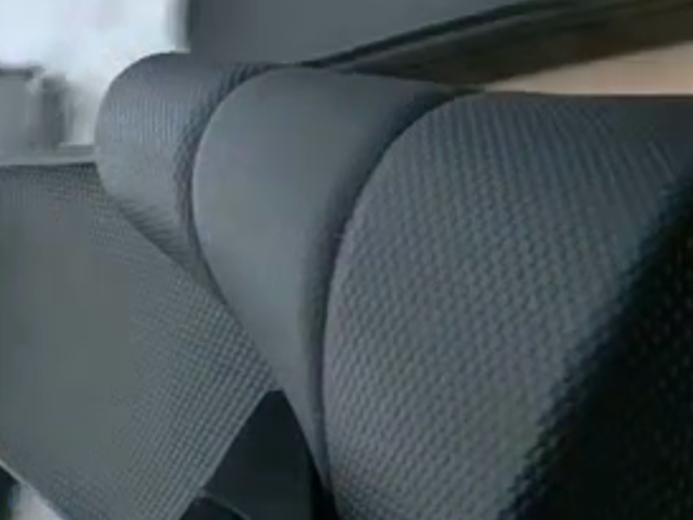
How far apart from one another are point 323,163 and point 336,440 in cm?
2.8

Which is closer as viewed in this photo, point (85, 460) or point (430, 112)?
point (430, 112)

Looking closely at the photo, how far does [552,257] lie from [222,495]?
36 millimetres

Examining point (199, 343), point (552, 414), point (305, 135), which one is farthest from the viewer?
point (199, 343)

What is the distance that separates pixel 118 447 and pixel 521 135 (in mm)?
83

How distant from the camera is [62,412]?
135 millimetres

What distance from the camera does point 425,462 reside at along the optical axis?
69mm

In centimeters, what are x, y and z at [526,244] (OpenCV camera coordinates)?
(1.4, -0.1, 6.8)

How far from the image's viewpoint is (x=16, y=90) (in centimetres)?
263.7

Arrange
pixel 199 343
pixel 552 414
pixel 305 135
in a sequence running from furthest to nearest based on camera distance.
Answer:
pixel 199 343
pixel 305 135
pixel 552 414

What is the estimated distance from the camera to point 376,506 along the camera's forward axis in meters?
0.072

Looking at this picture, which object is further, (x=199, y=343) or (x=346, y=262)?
(x=199, y=343)

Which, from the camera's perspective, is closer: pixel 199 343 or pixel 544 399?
pixel 544 399

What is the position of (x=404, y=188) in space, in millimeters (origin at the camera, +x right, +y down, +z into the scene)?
(5, -6, 76)

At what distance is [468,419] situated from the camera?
6.7 cm

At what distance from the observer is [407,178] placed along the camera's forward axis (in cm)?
7.6

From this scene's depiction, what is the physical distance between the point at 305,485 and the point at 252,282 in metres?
0.023

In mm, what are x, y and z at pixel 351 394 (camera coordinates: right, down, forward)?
(0, 12, 75)

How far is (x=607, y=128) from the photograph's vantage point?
0.235ft

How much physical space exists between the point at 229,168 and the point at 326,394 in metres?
0.033

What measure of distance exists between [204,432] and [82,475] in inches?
1.13

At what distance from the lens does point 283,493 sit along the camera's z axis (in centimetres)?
7.5

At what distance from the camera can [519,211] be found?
7.0cm
